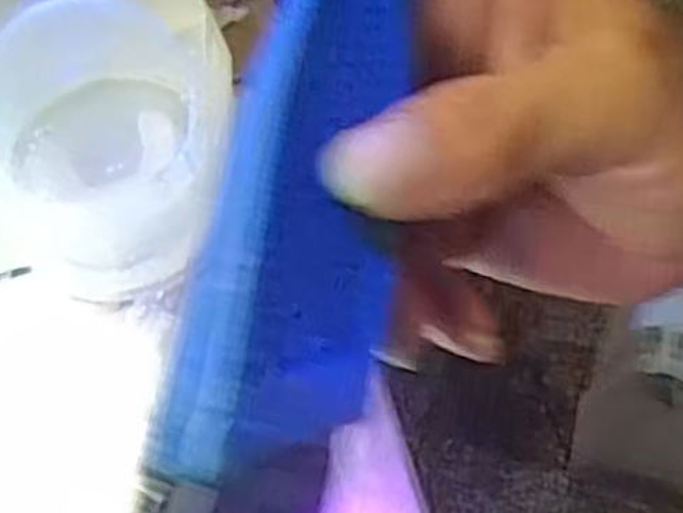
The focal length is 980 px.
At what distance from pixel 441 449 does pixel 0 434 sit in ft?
2.380

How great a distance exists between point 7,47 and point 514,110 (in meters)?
0.273

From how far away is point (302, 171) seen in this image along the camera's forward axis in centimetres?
18.1

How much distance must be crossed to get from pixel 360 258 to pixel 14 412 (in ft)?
0.961

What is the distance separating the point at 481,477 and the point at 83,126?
2.468 feet

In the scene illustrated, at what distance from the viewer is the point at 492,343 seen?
0.694 feet

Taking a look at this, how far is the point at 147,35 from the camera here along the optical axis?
0.419 meters

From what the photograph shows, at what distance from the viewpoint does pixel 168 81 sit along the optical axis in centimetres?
44.1

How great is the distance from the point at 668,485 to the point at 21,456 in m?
0.812

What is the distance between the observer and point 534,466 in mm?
1076

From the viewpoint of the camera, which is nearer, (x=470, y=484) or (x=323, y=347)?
(x=323, y=347)

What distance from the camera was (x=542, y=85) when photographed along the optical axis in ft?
0.630

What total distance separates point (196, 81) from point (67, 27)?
6.3cm

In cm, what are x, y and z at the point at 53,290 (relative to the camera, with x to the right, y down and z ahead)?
(-12.7, 1.5, 44.3)

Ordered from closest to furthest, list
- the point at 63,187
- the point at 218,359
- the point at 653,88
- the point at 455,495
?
the point at 218,359 < the point at 653,88 < the point at 63,187 < the point at 455,495

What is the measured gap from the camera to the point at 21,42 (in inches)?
15.68

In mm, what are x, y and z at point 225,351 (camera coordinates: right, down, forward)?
(-19, 16, 166)

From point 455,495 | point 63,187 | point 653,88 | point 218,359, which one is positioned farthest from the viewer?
point 455,495

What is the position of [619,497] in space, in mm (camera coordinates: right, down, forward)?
(305, 263, 1059)

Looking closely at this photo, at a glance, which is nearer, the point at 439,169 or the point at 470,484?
the point at 439,169

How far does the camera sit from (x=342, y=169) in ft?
0.596

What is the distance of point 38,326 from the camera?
0.441 meters

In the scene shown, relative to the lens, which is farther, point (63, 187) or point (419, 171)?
point (63, 187)
